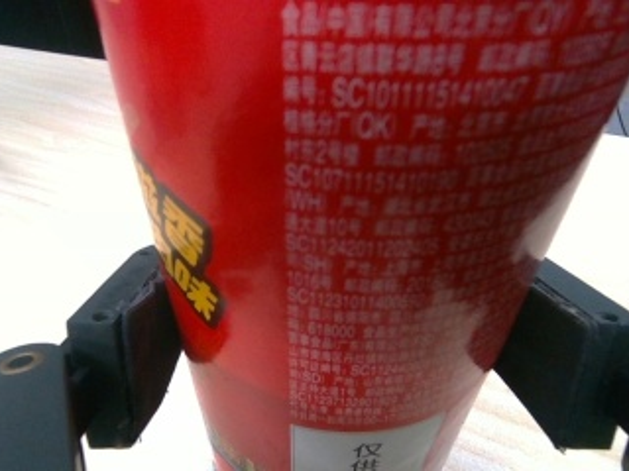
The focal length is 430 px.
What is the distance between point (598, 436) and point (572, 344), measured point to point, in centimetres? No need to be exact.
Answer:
About 2 cm.
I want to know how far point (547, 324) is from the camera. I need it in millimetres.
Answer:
About 76 mm.
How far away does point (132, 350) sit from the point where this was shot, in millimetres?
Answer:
About 68 mm.
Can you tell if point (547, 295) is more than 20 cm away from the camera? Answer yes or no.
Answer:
No.
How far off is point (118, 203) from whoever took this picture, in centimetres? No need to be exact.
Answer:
About 24 cm.
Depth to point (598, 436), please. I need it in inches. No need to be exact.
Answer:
About 3 in.
